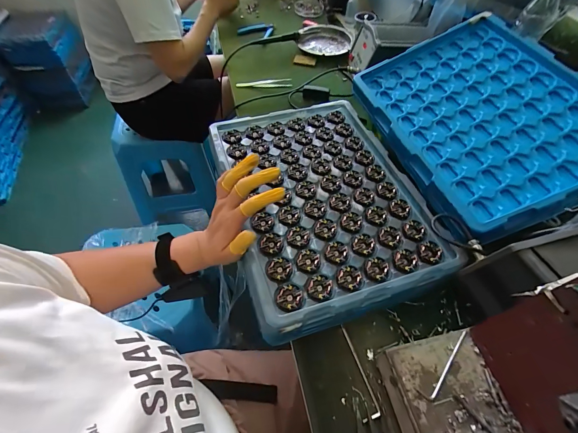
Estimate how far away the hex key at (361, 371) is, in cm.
34.5
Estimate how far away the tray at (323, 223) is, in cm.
45.2
